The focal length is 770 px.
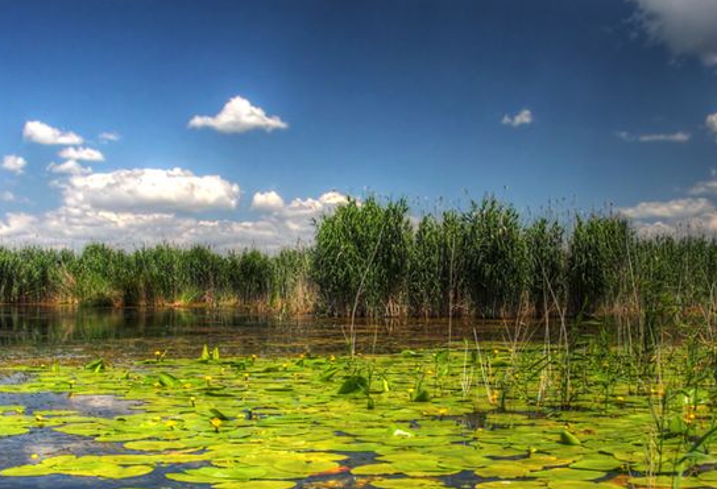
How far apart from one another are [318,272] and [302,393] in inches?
444

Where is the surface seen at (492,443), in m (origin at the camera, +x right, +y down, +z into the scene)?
(0.60, 0.90, 3.41)

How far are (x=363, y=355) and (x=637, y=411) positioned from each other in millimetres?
3350

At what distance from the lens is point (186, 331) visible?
462 inches

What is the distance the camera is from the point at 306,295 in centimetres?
1742

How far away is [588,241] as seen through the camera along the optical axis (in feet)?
46.7

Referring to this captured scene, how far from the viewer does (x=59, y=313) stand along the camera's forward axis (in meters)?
19.3

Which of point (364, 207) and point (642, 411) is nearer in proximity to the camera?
point (642, 411)

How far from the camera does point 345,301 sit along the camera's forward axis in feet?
53.1

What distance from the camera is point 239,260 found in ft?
67.4

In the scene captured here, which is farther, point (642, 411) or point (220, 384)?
point (220, 384)

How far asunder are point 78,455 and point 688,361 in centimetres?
384

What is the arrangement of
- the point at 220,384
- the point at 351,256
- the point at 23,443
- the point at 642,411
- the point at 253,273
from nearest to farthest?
1. the point at 23,443
2. the point at 642,411
3. the point at 220,384
4. the point at 351,256
5. the point at 253,273

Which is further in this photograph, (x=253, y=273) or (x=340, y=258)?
(x=253, y=273)

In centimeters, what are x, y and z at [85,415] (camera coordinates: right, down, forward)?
(-148, 93, 408)

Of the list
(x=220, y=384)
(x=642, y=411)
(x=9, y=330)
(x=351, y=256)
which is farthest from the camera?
(x=351, y=256)

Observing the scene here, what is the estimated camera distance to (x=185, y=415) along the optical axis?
13.3ft

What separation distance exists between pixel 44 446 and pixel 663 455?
260 cm

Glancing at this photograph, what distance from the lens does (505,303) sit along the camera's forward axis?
15.2 meters

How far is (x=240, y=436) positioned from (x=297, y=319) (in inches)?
491

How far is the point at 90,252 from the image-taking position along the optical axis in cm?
2333

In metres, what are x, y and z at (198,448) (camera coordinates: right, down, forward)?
(-0.69, 0.89, 3.25)

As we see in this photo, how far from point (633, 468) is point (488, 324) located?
413 inches
